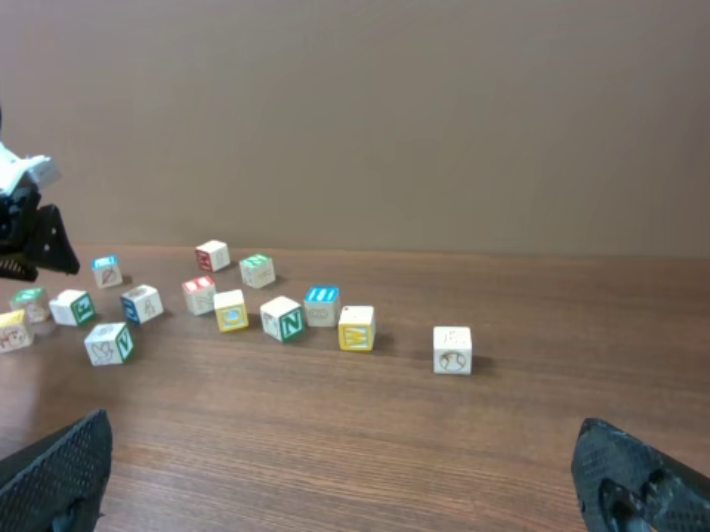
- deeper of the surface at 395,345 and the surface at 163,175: The surface at 163,175.
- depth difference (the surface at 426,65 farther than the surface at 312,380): 136 mm.
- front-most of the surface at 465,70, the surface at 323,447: The surface at 323,447.
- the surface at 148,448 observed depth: 350 mm.
